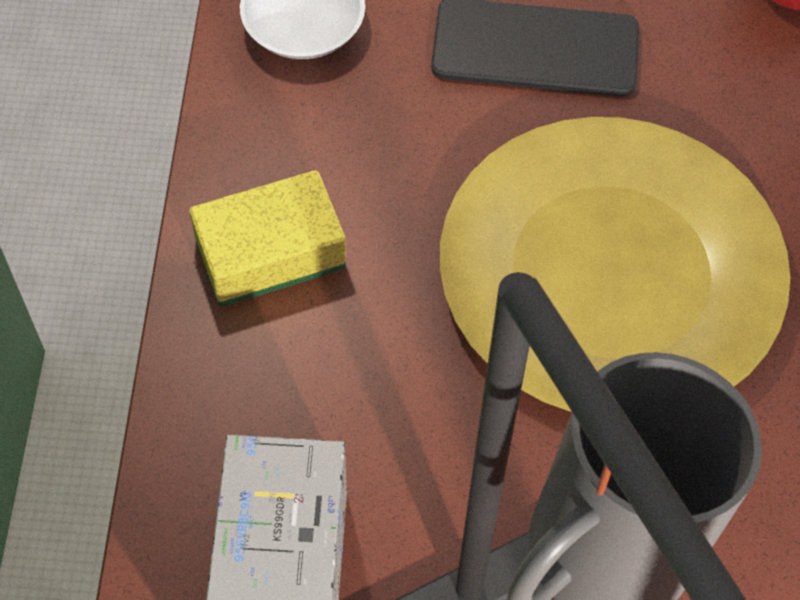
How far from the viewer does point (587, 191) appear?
1.02 meters

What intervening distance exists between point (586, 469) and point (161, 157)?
160.5 centimetres

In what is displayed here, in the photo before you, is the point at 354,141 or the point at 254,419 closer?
the point at 254,419

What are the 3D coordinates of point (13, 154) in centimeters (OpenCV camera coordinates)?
(-54.2, -20.4, 211.3)

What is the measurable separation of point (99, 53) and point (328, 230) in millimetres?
1332

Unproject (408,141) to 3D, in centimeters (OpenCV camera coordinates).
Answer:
(0.6, -11.0, 104.8)

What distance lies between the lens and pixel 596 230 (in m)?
1.01

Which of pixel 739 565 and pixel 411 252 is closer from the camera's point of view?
pixel 739 565

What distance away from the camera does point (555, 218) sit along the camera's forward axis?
101.5cm

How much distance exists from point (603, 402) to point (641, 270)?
0.47 m

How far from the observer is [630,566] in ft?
2.01

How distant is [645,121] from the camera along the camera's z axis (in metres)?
1.06

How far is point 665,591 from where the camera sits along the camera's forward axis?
2.099ft

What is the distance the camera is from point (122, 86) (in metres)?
2.17

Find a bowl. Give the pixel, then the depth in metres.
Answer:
[302,25], 1.091 metres

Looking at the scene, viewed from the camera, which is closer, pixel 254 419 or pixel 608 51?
pixel 254 419

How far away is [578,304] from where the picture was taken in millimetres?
983

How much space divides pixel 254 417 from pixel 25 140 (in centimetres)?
129.2

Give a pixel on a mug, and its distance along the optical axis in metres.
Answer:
[689, 452], 0.659 metres
